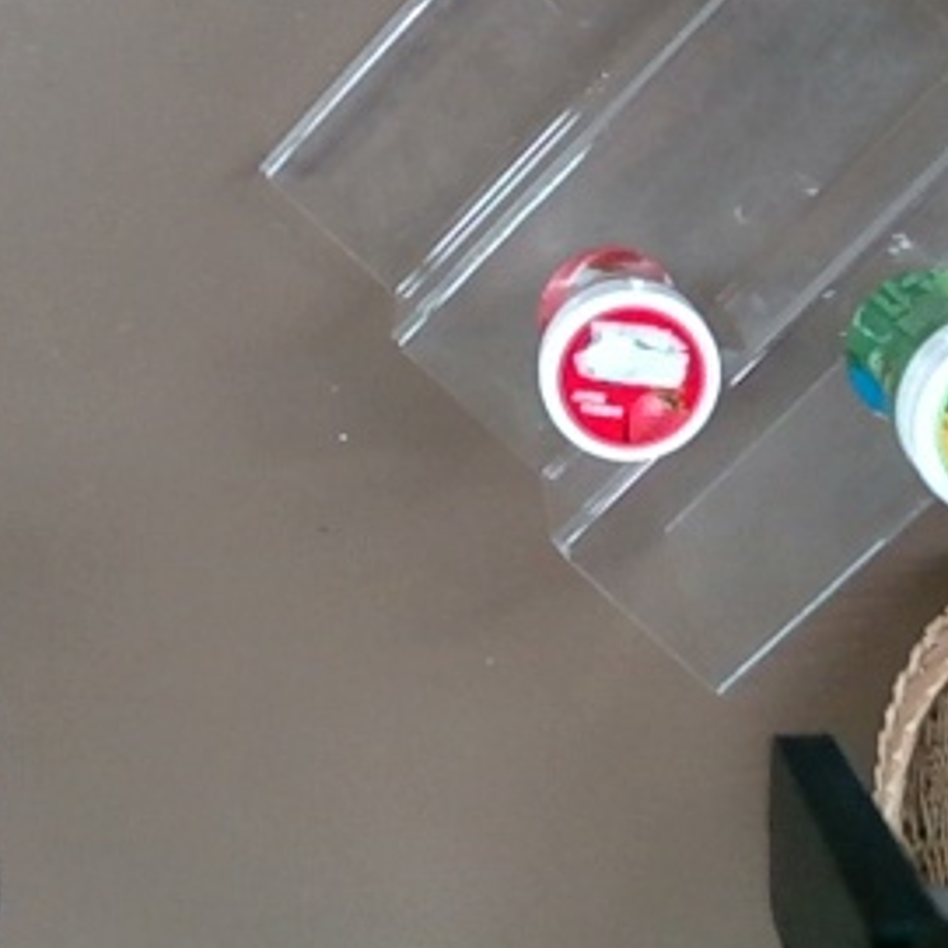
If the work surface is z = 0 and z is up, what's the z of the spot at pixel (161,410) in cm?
0.0cm
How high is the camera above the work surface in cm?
56.7cm
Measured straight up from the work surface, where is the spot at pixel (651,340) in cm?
17.1cm
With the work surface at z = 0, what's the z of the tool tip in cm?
42.6cm
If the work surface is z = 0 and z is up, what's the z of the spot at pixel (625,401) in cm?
17.1cm
